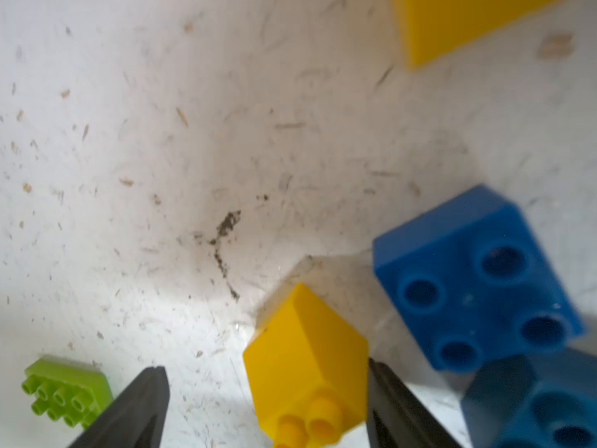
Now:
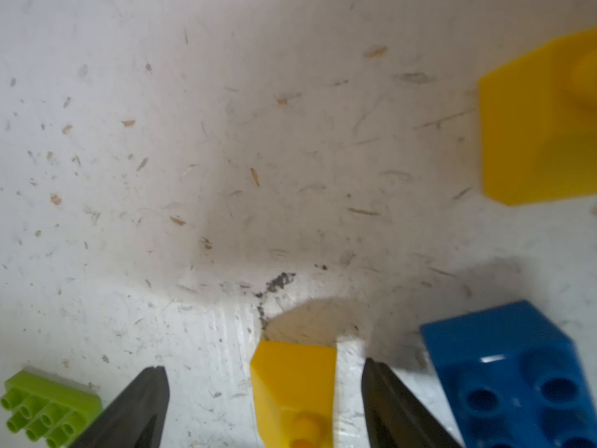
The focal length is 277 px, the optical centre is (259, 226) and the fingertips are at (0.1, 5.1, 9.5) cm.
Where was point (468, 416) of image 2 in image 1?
[412, 316]
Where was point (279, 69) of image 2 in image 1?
out of view
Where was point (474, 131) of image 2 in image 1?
out of view
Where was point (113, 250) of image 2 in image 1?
[81, 225]
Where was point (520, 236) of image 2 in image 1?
[460, 108]
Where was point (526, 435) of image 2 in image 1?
[482, 328]
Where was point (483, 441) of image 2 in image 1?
[435, 343]
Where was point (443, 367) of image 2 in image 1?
[382, 267]
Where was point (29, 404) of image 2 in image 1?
[45, 387]
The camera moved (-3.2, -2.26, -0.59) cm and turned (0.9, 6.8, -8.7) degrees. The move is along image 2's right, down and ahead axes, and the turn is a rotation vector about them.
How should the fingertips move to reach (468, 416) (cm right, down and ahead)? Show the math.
Match in image 1: (412, 316)
Lens distortion: small
Without the rotation = (412, 316) rotated by (-0.9, -6.8, 8.7) degrees = (358, 335)
Shift in x = 358 - 468 = -110 px
Pixels from centre = 358 - 259 = 99 px
Depth = (focal length · move right - pixels from centre · move ahead) / shift = (277 · (-3.2) - 99 · (-0.59)) / (-110) = (-886.4 - (-58.41)) / (-110) = -827.99 / (-110) = 7.5 cm
Right of the camera ≈ 5.7 cm
Down from the camera ≈ 4.8 cm
Offset = (right, down, depth) - fingertips = (5.7, 4.8, 7.5) - (0.1, 5.1, 9.5) = (5.6, -0.3, -2.0) cm
Between the fingers? no
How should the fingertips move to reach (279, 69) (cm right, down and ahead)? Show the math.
Match in image 1: out of view, so can't triangulate
Depth ≈ 9.1 cm
Right of the camera ≈ 0.6 cm
Down from the camera ≈ -4.8 cm
Offset = (right, down, depth) - fingertips = (0.6, -4.8, 9.1) - (0.1, 5.1, 9.5) = (0.5, -9.9, -0.4) cm
Between the fingers? no
